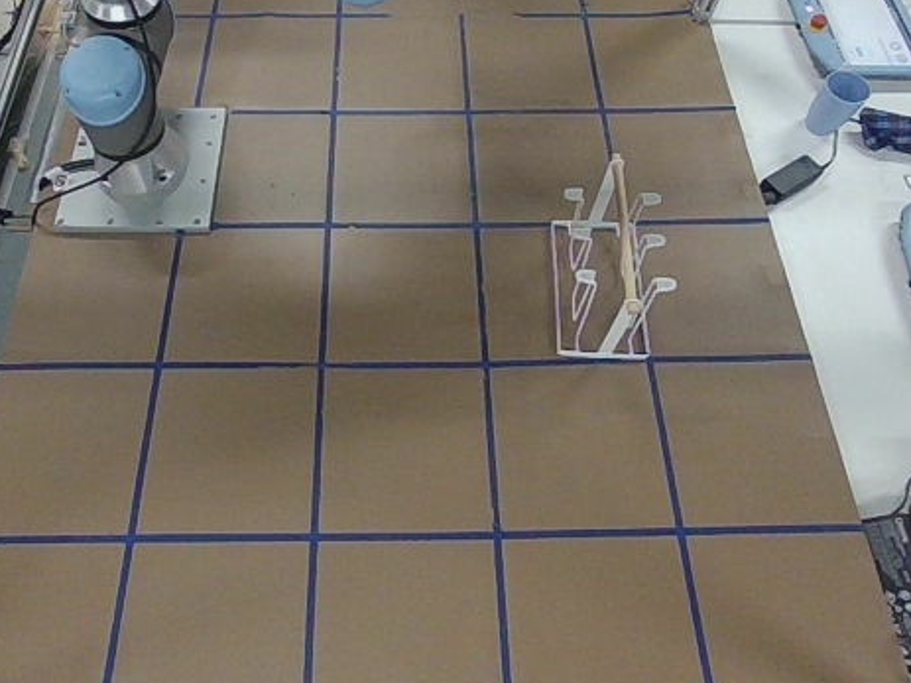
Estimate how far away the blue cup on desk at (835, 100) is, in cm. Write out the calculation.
Actual span ≈ 12.2 cm
Opposite edges: (813, 128), (857, 73)
Apparent span = √((857 − 813)² + (128 − 73)²) = 70 px
Focal length ≈ 730 px
Distance from the camera = focal length × actual span / apparent span = 730 × 12.2 / 70 = 127.2 cm
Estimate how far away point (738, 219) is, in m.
1.180
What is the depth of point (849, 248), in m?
1.239
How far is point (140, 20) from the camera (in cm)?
107.6
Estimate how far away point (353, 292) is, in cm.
112.0
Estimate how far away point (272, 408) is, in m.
1.029
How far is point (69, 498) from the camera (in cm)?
96.9
